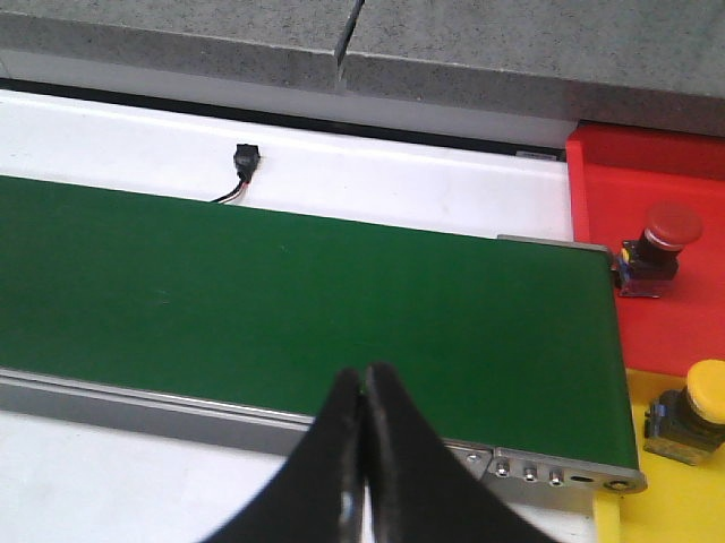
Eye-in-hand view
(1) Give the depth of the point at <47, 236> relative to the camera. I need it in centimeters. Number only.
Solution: 37
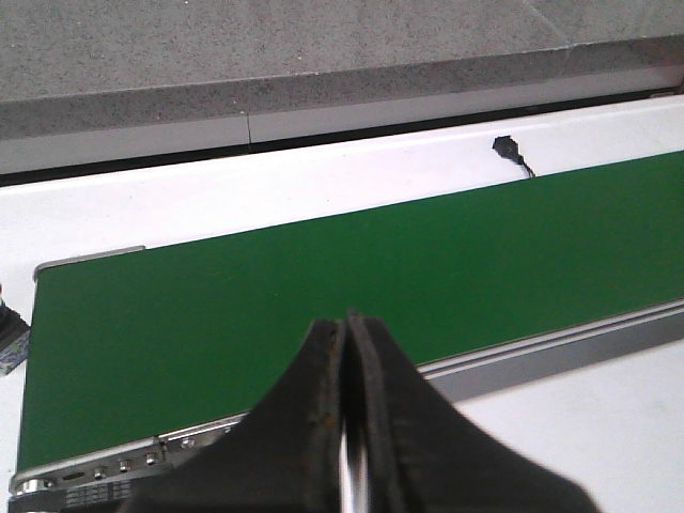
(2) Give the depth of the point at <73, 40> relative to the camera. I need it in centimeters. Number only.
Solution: 56
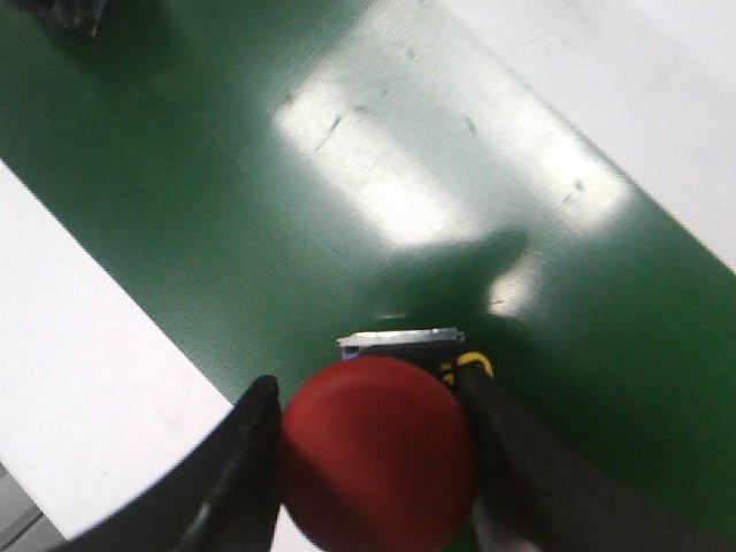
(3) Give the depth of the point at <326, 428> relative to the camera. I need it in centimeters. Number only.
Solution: 9
